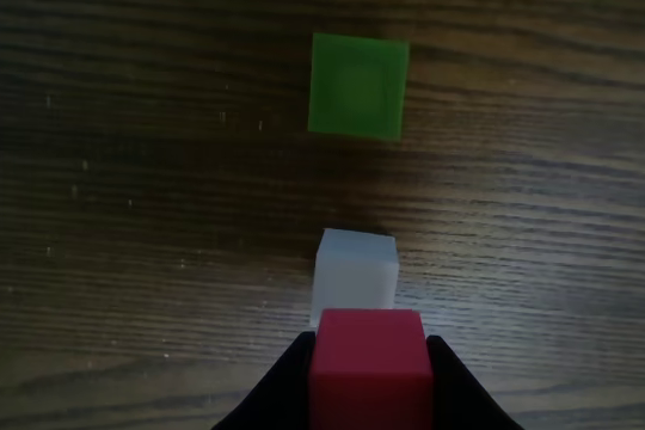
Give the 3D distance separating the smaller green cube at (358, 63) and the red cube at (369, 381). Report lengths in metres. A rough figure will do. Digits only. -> 0.08
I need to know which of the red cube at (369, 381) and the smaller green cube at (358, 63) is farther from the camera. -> smaller green cube
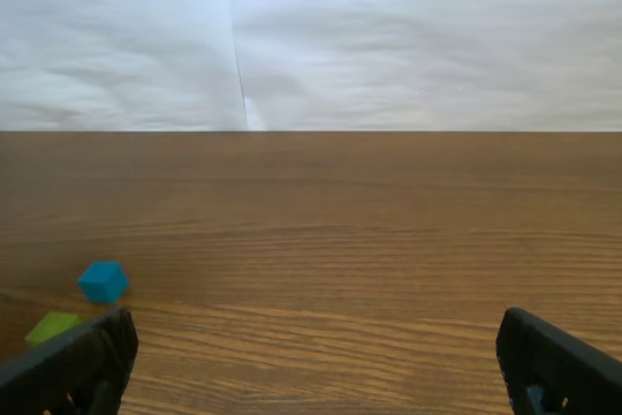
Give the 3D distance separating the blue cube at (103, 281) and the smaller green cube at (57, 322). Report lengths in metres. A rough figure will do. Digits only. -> 0.05
